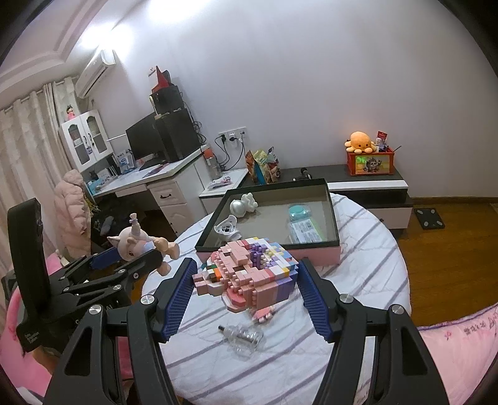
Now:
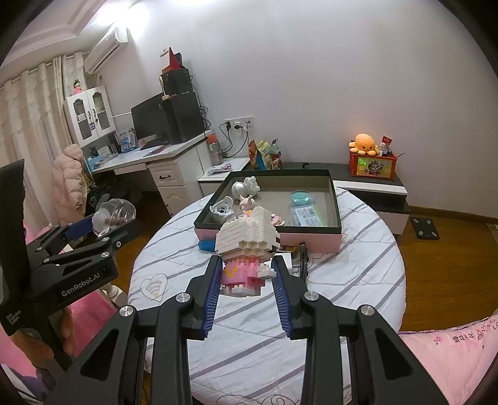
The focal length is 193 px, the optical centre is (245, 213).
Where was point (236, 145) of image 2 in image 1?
[233, 157]
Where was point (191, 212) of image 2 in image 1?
[193, 234]
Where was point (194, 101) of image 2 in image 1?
[186, 118]
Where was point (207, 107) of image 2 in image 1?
[200, 122]
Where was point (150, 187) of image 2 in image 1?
[153, 206]
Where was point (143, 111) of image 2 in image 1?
[138, 131]
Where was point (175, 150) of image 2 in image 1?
[172, 168]
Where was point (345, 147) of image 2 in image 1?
[341, 147]
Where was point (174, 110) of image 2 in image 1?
[168, 128]
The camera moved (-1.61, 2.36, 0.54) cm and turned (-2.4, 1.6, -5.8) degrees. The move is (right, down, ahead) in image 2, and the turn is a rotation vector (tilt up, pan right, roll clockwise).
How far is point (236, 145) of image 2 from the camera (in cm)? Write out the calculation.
Same point in image 1: (233, 157)
Lens distortion: small
Corrected for the turn = (233, 157) rotated by (2.4, -1.6, 5.8) degrees = (234, 147)
Parallax in x = 234 - 236 = -2 px, too small to triangulate
Depth ≈ 153.6 cm
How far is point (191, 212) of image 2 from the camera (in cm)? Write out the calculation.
Same point in image 1: (193, 234)
Lens distortion: small
Corrected for the turn = (193, 234) rotated by (2.4, -1.6, 5.8) degrees = (186, 220)
Parallax in y = 220 - 212 = 8 px, too small to triangulate
Depth ≈ 51.4 cm
